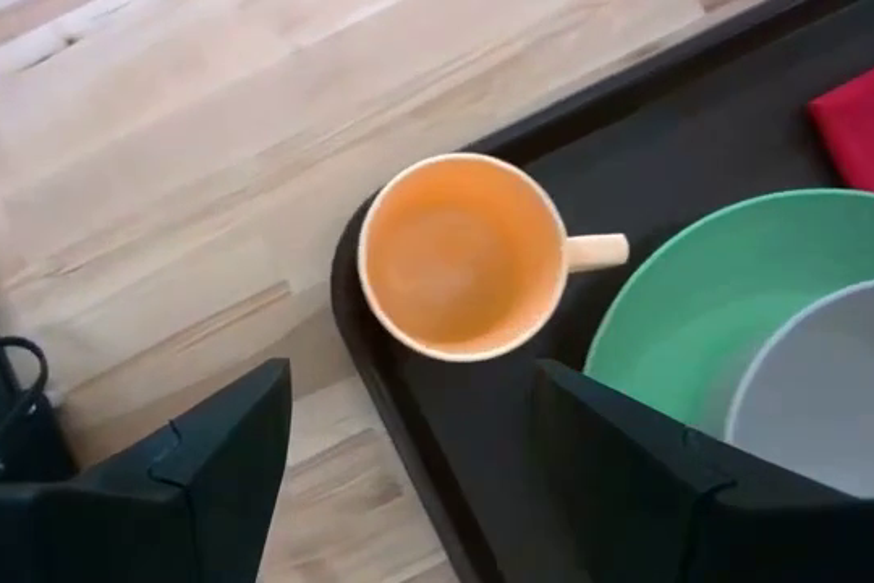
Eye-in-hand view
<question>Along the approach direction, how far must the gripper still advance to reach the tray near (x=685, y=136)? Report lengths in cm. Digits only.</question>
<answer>22.2</answer>
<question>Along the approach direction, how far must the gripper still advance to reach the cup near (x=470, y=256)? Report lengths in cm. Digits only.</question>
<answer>19.0</answer>
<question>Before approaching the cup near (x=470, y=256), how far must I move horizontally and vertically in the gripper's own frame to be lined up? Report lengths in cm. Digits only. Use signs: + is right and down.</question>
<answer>(4.5, 2.5)</answer>
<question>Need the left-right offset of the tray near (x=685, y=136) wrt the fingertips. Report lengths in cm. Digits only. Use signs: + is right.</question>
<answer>17.3</answer>
